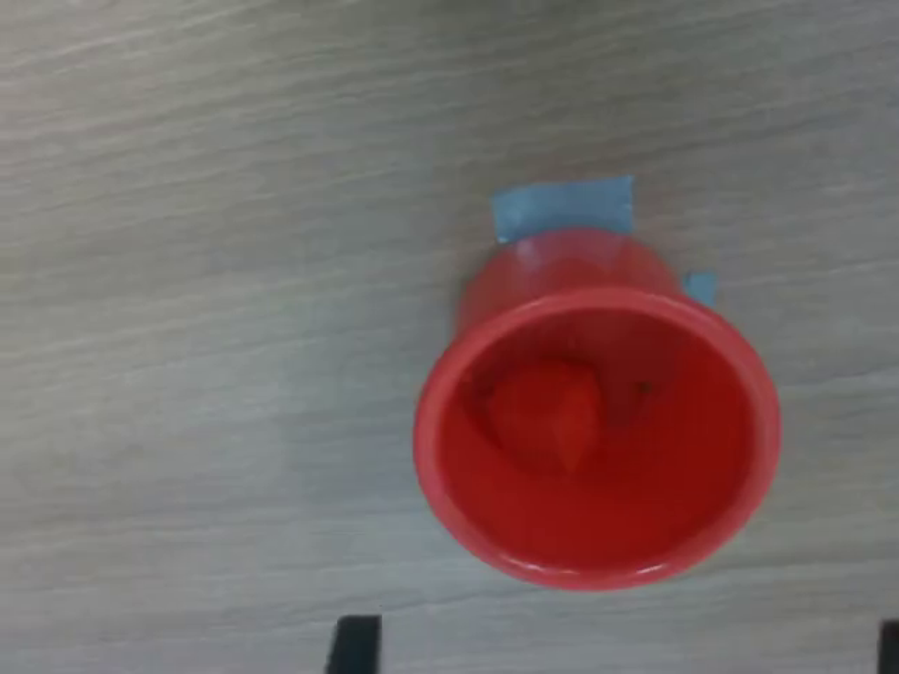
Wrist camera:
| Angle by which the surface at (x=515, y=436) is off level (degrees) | 23 |
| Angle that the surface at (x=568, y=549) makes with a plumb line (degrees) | 4 |
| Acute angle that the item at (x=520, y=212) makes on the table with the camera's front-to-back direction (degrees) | 79 |
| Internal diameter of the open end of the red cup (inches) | 3.3 |
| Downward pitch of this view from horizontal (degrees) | 64 |
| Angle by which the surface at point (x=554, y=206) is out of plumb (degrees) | 90 |
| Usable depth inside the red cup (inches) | 2.5 |
